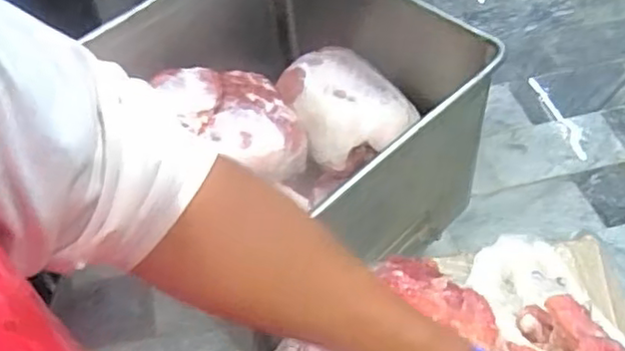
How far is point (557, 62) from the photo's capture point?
2034mm

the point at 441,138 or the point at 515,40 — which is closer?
the point at 441,138

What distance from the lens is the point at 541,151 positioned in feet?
5.959

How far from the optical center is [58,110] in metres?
0.294

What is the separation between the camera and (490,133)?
189.7 centimetres

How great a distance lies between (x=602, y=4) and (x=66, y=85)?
2234 millimetres

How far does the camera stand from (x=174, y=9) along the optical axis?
150.3 cm

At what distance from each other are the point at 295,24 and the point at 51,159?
1.253m

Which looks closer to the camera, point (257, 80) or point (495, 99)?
point (257, 80)

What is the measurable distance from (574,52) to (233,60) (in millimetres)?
1131

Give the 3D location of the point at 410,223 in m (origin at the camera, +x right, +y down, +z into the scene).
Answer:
(0.188, 0.093, 1.244)

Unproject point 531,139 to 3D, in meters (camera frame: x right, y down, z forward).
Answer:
(0.629, -0.105, 1.865)

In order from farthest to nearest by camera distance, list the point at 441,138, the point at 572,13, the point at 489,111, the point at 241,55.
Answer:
the point at 572,13 → the point at 489,111 → the point at 241,55 → the point at 441,138

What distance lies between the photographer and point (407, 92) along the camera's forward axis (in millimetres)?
1423

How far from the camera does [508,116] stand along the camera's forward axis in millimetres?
1927

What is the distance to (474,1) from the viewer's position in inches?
90.53

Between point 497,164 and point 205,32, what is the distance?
87.8 centimetres

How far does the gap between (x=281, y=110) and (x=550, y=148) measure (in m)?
0.884

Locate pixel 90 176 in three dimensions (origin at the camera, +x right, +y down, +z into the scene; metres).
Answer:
(-0.108, 0.001, 0.316)

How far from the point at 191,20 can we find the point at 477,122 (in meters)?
0.705

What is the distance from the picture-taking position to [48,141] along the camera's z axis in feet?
0.930

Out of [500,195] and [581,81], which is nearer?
[500,195]

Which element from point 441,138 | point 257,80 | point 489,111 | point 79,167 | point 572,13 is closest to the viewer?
point 79,167
